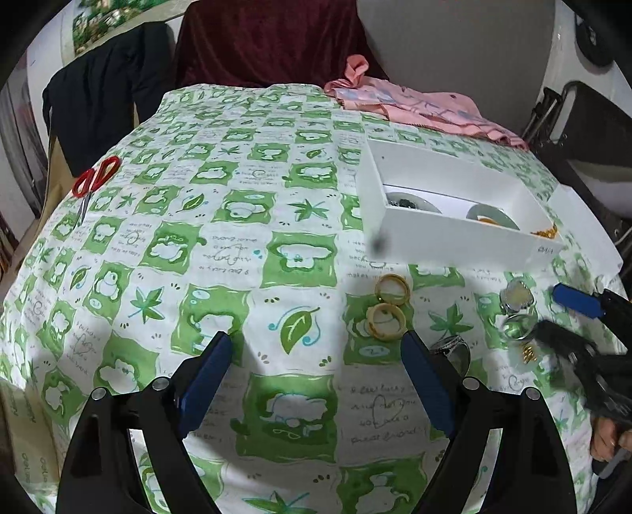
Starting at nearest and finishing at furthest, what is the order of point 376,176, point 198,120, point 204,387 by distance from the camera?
point 204,387
point 376,176
point 198,120

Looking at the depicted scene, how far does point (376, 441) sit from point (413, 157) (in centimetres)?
20.8

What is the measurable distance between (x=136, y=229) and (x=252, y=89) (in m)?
0.445

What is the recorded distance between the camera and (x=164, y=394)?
61 mm

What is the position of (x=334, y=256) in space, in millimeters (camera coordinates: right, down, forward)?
(11, -8, 154)

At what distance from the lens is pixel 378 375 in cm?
11.2

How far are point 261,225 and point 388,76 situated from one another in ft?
2.458

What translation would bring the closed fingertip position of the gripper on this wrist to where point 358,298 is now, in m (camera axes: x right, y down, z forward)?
(0.024, -0.018, 0.007)

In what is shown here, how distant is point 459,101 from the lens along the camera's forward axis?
20.59 inches

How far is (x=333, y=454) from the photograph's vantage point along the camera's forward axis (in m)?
0.087

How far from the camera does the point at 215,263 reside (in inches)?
5.66

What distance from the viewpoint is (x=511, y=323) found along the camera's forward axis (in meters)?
0.131

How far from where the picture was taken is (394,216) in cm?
12.4

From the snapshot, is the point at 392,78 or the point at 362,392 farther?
the point at 392,78

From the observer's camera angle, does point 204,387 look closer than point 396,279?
Yes

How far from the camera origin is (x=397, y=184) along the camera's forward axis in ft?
0.681

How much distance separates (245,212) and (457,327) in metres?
0.166

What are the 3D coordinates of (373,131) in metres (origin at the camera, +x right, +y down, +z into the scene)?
(0.078, -0.191, 0.292)

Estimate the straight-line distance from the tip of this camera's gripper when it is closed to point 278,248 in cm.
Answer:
5.9

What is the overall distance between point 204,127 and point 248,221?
24.2 centimetres

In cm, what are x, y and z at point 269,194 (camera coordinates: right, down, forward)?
(-3.9, -6.1, 18.8)

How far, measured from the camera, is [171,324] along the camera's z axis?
11.7 cm

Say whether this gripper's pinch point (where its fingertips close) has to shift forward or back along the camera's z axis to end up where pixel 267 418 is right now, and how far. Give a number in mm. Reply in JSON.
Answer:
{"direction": "back", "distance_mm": 35}

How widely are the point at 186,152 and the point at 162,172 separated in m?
0.048

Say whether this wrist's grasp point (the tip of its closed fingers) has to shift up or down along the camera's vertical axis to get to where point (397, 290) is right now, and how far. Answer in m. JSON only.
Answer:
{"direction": "up", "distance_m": 0.022}

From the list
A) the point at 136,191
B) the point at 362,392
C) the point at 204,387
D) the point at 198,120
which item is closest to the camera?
the point at 204,387

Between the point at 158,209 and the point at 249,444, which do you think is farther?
the point at 158,209
